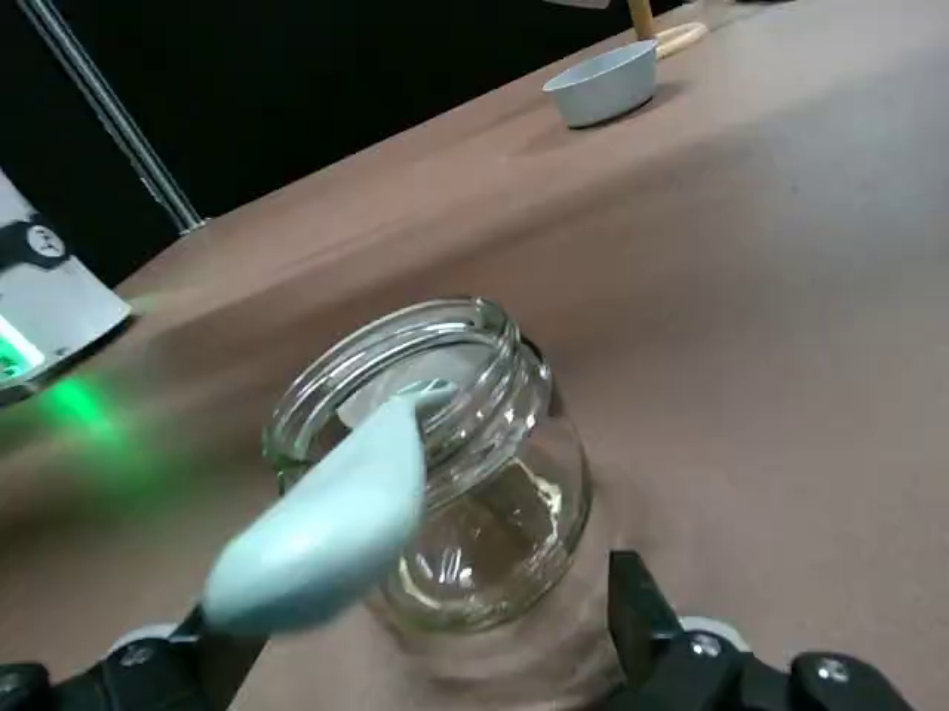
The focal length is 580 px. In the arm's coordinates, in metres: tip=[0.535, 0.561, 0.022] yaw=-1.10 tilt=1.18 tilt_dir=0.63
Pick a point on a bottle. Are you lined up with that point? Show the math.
Bottle: pixel (432, 467)
Spot straight below the gripper: (454, 573)
Offset right in the picture: about 0.013 m, after correcting for the viewing angle (in raw pixels, the point is left of the landing spot)
Offset up in the picture: about -0.005 m, after correcting for the viewing angle (in raw pixels, the point is above the landing spot)
Picture right, in the arm's axes = (cos(yaw), sin(yaw)) = (cos(-1.10), sin(-1.10)) = (0.454, -0.891)
Picture up, in the arm's axes = (-sin(yaw), cos(yaw)) = (0.891, 0.454)
Move = offset right * picture right + offset up * picture up = 0.013 * (0.454, -0.891) + (-0.005) * (0.891, 0.454) = (0.001, -0.014) m
Goal = tip + move = (0.535, 0.561) + (0.001, -0.014) = (0.536, 0.547) m
Distance to move = sqrt(0.001^2 + (-0.014)^2) = 0.014 m
Lined up (within 0.02 m)? 0.014 < 0.02, so yes
